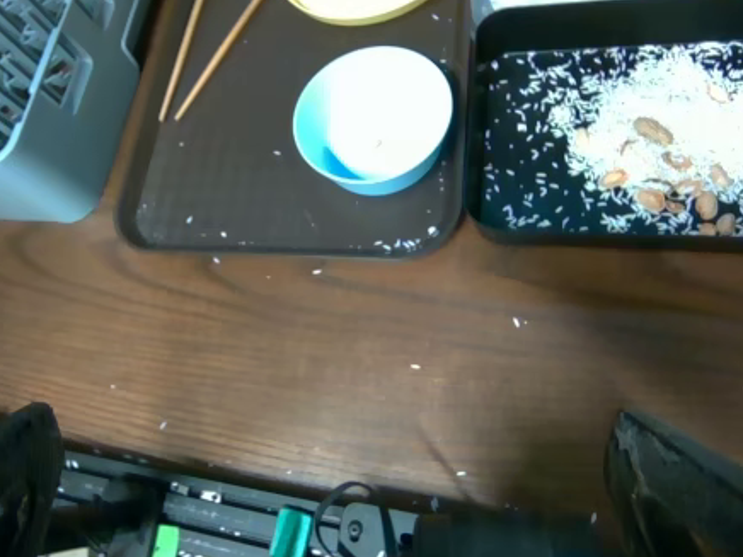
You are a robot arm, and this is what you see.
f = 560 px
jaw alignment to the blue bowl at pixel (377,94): right: 3.9 centimetres, up: 0.2 centimetres
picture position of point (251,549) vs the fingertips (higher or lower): lower
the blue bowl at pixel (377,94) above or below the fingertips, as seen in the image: above
